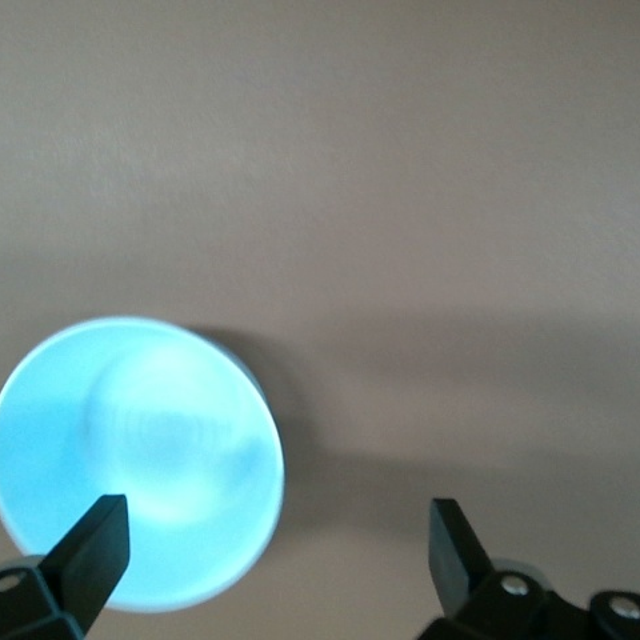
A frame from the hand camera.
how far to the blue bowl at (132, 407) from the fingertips From the fingertips, the distance to the blue bowl at (132, 407) comes to 4.1 inches.
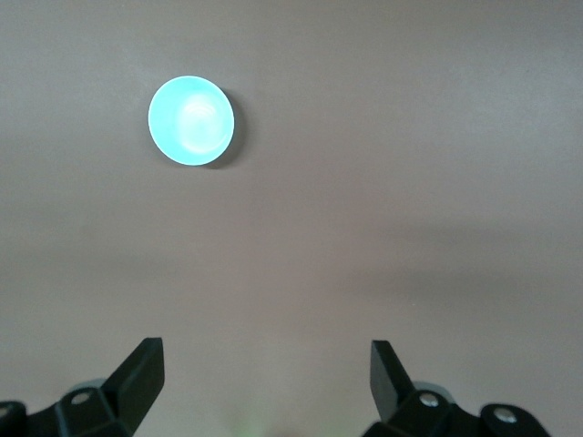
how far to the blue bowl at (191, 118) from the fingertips From the fingertips, the distance to the blue bowl at (191, 118) comes to 17.0 inches.
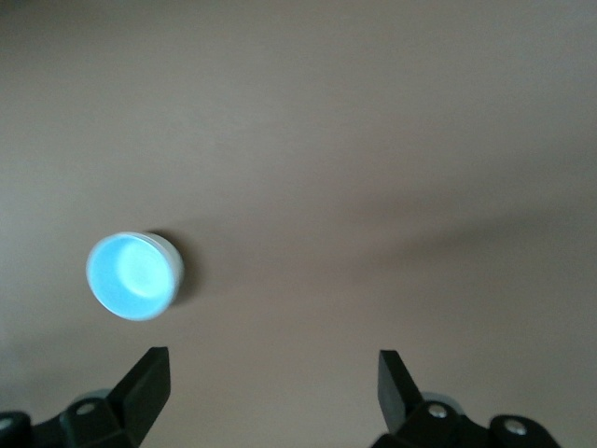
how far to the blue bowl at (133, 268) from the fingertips From the fingertips, the distance to the blue bowl at (133, 268) comes to 16.9 inches.
